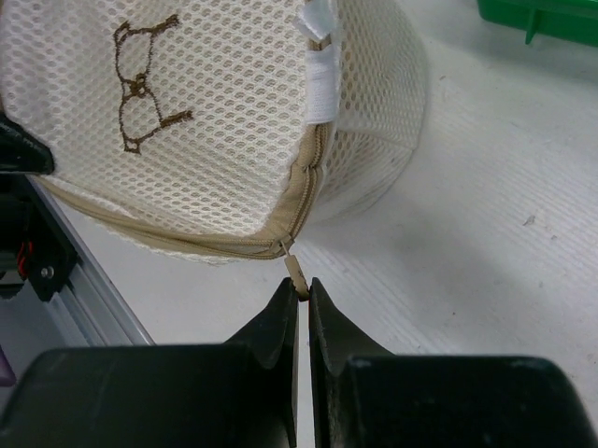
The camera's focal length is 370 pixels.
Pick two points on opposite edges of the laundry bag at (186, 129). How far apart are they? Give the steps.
Real size ≈ 20.7 cm
Endpoints: (25, 129), (420, 129)
Size in pixels = 420 - 25 = 395 px
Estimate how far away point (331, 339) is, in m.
0.082
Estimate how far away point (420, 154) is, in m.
0.232
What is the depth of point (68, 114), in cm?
16.3
